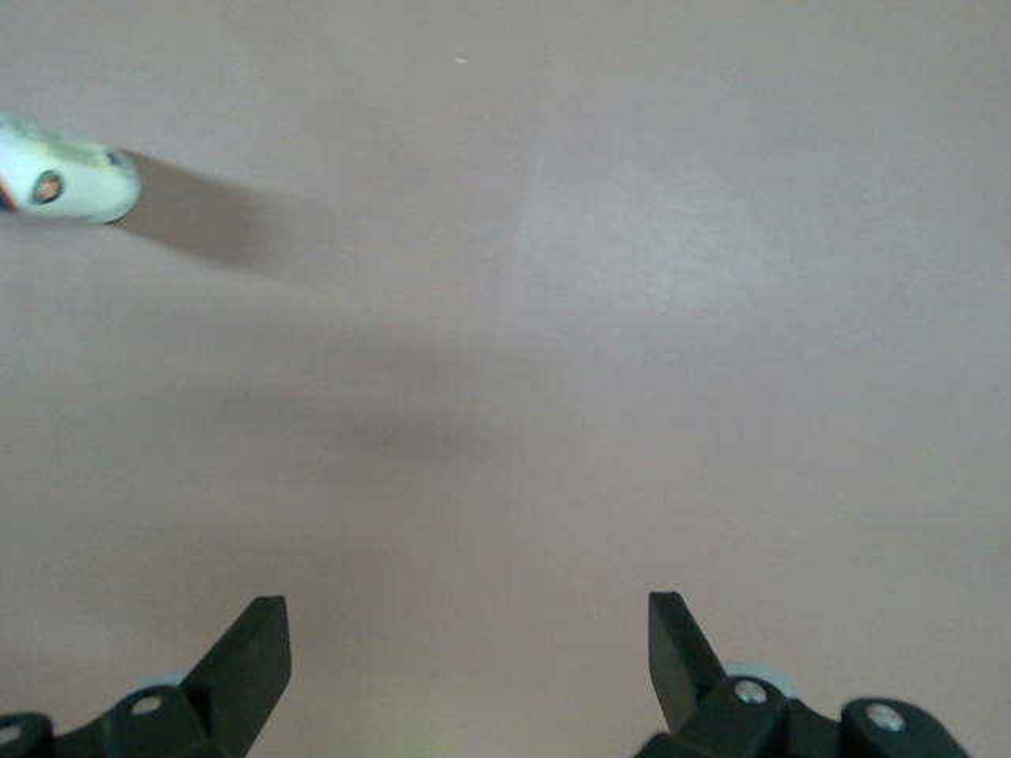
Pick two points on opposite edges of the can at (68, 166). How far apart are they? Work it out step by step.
Physical size ~ 6.8 cm
Edges: (58, 218), (74, 136)
Size in pixels = sqrt((74 - 58)**2 + (218 - 136)**2) = 84 px
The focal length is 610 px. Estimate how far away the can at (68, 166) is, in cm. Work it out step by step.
Depth = focal length * physical size / size in pixels = 610 * 6.8 / 84 = 49.4 cm
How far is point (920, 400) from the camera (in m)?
0.57
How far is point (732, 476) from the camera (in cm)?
59.6
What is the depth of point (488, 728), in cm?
65.3
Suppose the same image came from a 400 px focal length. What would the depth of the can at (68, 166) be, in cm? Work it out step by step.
Depth = focal length * physical size / size in pixels = 400 * 6.8 / 84 = 32.4 cm
